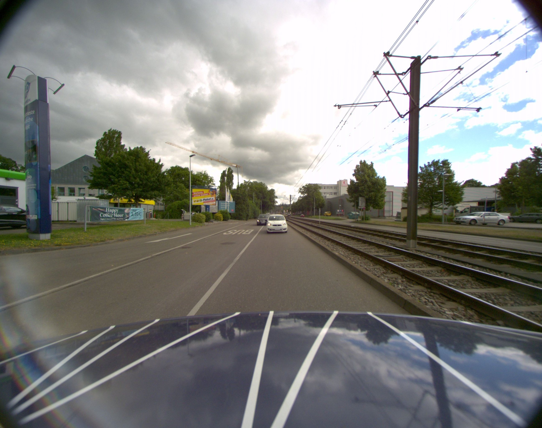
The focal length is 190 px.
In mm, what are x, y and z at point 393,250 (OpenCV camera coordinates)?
(5079, 1422, 7972)

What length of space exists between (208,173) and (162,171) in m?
49.3

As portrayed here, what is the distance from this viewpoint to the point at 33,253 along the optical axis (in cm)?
732

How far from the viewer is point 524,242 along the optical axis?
38.4ft

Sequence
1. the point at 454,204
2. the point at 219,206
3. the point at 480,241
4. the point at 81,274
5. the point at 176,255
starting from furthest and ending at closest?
the point at 219,206 > the point at 454,204 > the point at 480,241 > the point at 176,255 > the point at 81,274

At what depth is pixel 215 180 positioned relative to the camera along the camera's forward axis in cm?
6764

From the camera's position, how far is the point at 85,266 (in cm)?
629

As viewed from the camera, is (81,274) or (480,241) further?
(480,241)

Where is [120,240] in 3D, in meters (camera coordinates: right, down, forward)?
(-8.70, 1.42, 10.92)

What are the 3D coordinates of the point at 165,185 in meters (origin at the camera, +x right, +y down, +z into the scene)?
(-12.31, -3.54, 22.08)

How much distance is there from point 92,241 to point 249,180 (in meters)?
54.8

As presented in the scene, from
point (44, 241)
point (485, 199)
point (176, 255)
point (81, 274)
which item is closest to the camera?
point (81, 274)

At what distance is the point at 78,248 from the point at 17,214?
8.50m

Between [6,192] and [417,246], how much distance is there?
101 ft

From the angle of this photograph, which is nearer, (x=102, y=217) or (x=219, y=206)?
(x=102, y=217)

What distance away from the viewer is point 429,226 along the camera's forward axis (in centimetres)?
2143

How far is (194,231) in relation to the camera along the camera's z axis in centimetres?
1829

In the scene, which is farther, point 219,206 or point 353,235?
point 219,206

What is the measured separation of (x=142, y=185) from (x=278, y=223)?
15162 mm

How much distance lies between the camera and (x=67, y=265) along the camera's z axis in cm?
629

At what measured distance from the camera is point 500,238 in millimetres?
13029

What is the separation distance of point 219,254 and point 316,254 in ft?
13.5

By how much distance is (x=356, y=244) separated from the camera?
32.2 ft
